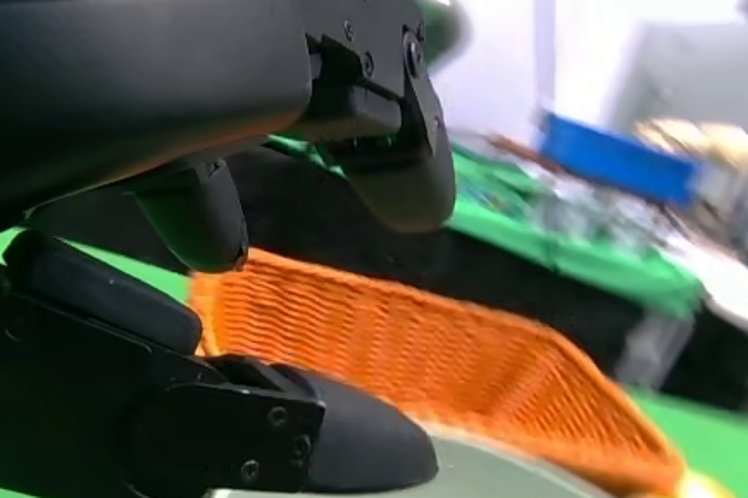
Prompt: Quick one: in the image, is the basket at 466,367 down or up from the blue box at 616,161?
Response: down

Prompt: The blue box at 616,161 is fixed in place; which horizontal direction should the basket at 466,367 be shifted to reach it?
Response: right

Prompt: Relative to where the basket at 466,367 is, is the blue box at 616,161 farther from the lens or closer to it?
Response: farther

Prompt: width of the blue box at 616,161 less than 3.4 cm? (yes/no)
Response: no

